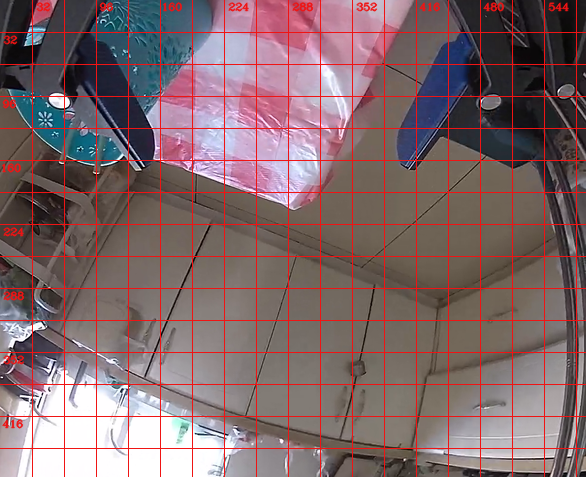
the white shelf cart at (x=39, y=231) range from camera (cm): 91.5
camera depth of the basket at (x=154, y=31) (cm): 16.8
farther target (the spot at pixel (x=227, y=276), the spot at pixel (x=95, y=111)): spot at pixel (x=227, y=276)
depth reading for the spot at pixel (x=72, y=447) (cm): 108.0
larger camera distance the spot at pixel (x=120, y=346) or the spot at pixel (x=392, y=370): spot at pixel (x=392, y=370)
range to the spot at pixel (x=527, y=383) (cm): 69.3
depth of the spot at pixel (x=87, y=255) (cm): 105.3
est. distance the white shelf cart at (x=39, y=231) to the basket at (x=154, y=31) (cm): 117.4
